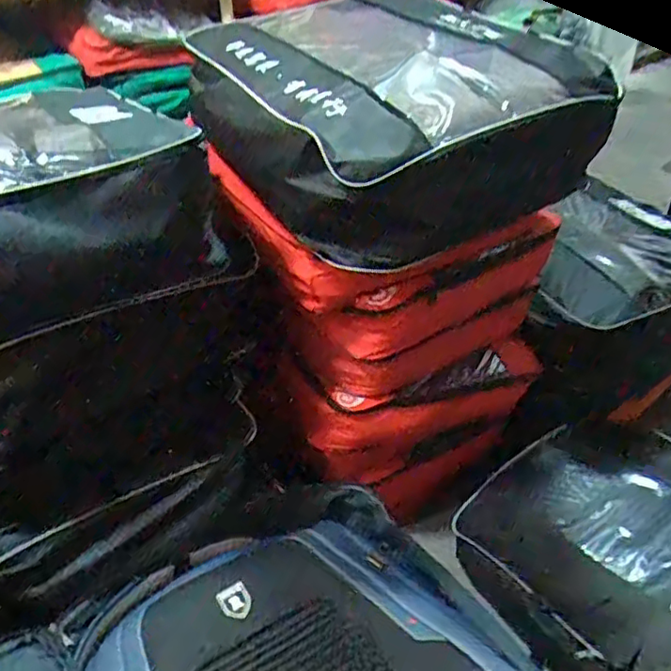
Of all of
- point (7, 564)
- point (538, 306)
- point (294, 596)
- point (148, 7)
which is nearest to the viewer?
point (294, 596)

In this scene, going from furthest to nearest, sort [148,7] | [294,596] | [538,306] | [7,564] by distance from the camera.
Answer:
[148,7] → [538,306] → [7,564] → [294,596]

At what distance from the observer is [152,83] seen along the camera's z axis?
90.59 inches

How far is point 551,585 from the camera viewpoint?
1.209 metres

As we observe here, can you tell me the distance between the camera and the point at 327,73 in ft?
3.589

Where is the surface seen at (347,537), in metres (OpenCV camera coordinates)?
(0.018, 0.321, 1.007)

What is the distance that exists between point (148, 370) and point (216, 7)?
1.984 metres

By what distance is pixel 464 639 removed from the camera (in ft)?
2.720

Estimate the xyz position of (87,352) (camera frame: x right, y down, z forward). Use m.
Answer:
(-0.412, 0.029, 1.033)

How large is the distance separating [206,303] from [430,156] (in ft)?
1.439

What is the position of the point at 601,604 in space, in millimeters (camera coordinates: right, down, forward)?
(484, 490, 1171)

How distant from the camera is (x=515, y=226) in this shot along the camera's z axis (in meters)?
1.105

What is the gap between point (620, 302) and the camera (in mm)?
1386

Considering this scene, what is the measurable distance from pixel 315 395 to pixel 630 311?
709mm

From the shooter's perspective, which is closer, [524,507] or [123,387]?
[123,387]

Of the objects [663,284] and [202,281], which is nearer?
[202,281]

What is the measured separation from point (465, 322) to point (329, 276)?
29.5 cm

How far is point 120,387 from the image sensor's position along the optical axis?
42.13 inches

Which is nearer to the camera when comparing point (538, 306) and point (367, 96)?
point (367, 96)

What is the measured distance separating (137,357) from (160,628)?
1.396 feet

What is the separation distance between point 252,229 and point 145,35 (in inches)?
63.11

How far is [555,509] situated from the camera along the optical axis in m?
1.355

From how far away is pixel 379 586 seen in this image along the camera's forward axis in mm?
920
